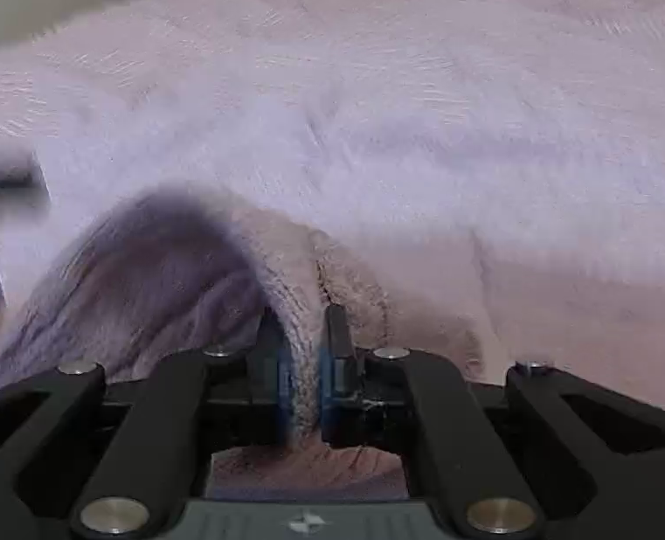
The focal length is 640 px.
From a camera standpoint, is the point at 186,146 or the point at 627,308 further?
the point at 186,146

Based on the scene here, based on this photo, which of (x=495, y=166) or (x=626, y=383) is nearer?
(x=626, y=383)

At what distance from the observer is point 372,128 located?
1.787 feet

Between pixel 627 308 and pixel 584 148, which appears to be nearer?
pixel 627 308

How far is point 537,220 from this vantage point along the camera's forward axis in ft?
1.388

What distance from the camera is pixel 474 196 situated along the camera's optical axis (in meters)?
0.454

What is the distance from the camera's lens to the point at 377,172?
0.500 metres

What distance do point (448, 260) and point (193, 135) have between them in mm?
268

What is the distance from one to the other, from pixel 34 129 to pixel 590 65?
0.593 metres

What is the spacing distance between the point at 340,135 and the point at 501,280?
0.744 feet

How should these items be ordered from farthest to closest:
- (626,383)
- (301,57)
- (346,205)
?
1. (301,57)
2. (346,205)
3. (626,383)

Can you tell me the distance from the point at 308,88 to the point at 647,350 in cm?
42.1

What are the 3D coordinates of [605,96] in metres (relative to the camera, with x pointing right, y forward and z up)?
(0.267, 0.582, 0.162)

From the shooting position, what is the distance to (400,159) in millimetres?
513

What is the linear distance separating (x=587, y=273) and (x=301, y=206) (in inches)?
7.91

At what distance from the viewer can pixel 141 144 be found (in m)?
0.547

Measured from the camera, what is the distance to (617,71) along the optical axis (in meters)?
0.640

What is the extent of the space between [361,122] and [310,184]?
0.104 metres

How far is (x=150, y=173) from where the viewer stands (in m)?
0.506

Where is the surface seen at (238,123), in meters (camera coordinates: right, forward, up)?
(-0.081, 0.551, 0.125)

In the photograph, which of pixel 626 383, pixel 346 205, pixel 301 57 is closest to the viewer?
pixel 626 383

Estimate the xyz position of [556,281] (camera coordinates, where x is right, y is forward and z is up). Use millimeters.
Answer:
(131, 369, -9)

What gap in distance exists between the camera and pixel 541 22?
816 mm
